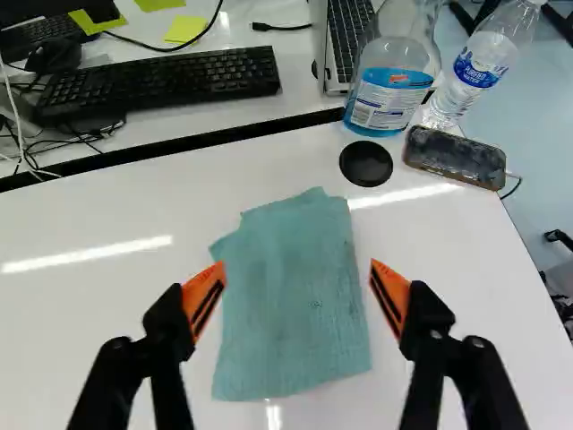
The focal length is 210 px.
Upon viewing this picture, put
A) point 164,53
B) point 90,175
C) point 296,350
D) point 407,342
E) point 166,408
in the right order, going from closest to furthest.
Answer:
1. point 166,408
2. point 407,342
3. point 296,350
4. point 90,175
5. point 164,53

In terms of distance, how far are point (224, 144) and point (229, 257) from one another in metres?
0.204

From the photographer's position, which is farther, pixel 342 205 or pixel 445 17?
pixel 445 17

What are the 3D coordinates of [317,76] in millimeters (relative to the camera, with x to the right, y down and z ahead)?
(44, -282, 410)

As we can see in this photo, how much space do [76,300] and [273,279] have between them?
11.24 inches

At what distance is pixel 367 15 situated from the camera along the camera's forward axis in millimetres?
446

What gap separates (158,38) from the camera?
1.478 feet

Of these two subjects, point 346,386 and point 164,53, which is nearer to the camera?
point 346,386

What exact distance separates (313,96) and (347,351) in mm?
420

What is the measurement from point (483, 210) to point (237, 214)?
0.387 meters

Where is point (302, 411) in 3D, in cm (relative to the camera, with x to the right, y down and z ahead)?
(0.9, 22.7, 25.4)

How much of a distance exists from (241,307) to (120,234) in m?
0.225

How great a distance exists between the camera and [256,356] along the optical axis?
0.839 ft

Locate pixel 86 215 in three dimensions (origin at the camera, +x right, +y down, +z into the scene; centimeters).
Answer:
(-33.4, -1.2, 33.7)

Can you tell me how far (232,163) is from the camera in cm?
36.3

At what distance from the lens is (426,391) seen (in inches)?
3.36

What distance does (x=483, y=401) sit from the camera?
0.275 ft

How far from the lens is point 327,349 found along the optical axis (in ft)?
0.830

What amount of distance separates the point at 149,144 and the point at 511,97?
2.112 meters

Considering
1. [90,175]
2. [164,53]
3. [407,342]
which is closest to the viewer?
[407,342]

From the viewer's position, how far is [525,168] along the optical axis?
4.032 feet

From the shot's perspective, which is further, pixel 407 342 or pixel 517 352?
pixel 517 352

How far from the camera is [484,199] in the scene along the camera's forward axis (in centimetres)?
33.9
